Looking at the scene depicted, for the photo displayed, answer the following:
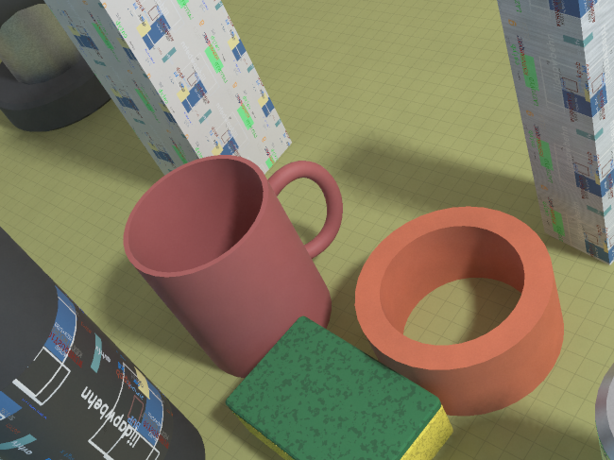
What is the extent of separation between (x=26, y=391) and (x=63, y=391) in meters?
0.018

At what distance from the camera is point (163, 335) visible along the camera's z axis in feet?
1.740

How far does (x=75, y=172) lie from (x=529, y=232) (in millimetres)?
413

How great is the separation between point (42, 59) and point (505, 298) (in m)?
0.470

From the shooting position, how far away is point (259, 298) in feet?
1.422

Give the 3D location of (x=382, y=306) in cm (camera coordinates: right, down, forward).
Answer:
(4.0, 4.1, 42.6)

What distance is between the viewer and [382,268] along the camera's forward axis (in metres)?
0.439

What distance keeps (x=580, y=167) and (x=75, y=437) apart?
0.276 meters

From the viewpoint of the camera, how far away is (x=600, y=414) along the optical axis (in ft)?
0.889

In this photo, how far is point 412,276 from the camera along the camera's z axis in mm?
461

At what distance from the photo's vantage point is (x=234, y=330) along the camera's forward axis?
17.48 inches

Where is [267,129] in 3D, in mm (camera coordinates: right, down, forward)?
(-28, -72, 587)

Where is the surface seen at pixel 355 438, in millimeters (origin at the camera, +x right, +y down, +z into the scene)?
(24, 102, 394)

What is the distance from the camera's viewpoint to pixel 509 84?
57.0 centimetres

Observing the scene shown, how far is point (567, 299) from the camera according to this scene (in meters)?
0.442

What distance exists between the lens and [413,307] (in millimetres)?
474
